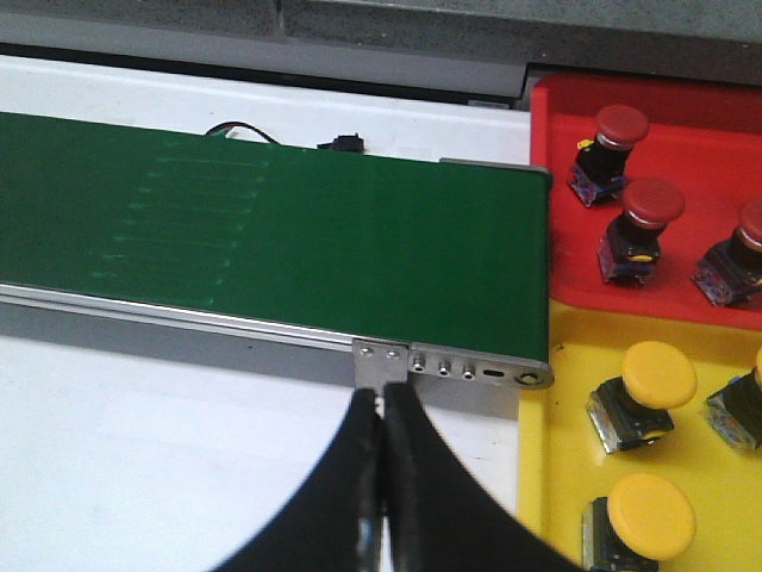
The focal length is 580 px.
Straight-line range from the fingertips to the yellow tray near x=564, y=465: 0.274 m.
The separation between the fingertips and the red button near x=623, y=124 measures 0.374 m.
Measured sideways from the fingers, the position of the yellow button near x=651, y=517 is 0.119 m to the right.
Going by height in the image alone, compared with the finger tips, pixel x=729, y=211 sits higher.
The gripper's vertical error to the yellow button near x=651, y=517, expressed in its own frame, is 0.125 m down.
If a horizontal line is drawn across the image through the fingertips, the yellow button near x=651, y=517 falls below it.
